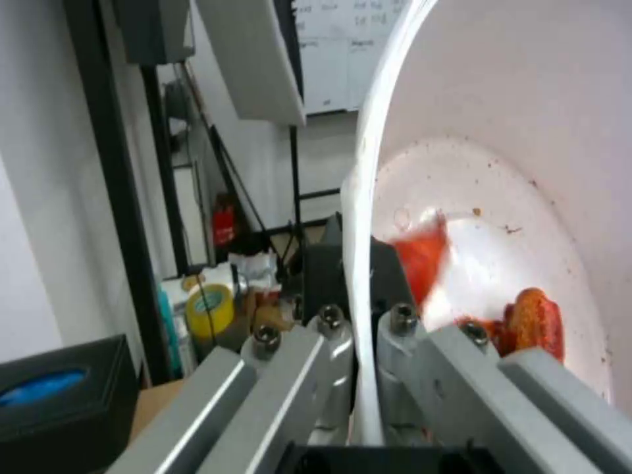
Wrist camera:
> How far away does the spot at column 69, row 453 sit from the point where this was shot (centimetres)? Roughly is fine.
43 centimetres
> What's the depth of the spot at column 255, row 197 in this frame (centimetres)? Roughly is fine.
283 centimetres
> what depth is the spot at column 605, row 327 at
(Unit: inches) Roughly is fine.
8 inches
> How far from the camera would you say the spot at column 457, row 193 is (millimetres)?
222 millimetres
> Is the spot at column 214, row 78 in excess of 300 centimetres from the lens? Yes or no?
no
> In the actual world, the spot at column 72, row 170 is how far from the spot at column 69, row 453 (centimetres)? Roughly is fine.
39 centimetres
